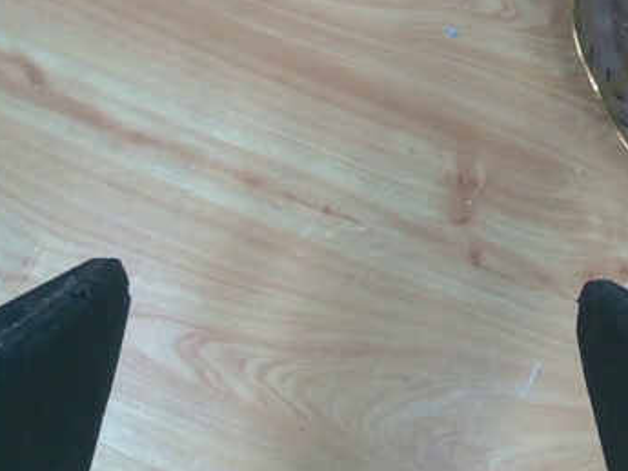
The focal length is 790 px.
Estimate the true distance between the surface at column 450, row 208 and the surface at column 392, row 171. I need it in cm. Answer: Around 3.4 centimeters, point to point.
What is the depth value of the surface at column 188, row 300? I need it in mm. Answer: About 371 millimeters.
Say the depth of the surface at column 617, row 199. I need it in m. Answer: The camera is 0.391 meters from the surface at column 617, row 199.
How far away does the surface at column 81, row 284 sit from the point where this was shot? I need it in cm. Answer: It's 13.2 centimeters away.
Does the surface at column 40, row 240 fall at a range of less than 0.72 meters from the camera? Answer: yep
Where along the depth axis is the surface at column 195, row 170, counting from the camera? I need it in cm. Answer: About 37.2 centimeters.
